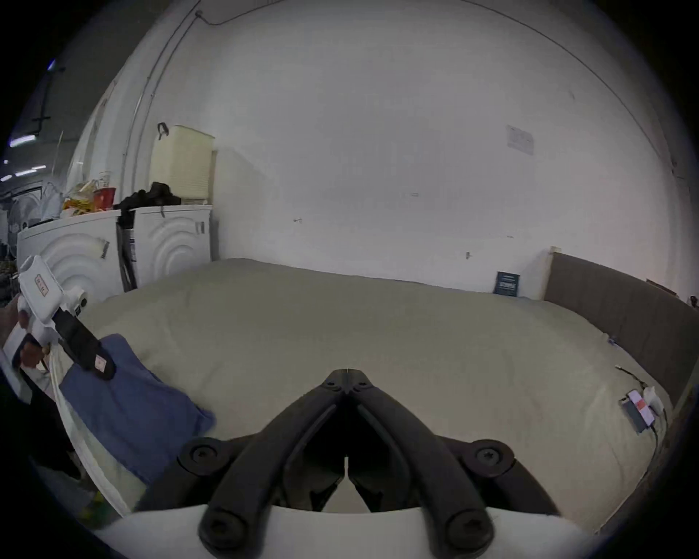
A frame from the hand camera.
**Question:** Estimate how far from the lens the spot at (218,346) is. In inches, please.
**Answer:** ~14.8 inches

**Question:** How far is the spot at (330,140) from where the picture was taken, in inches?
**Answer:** ~39.1 inches

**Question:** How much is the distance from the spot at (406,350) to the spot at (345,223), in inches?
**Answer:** ~32.3 inches

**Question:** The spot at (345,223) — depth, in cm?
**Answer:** ~110.1 centimeters

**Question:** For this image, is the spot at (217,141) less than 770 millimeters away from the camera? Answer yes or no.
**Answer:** no

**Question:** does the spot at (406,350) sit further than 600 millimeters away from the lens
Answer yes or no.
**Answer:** no

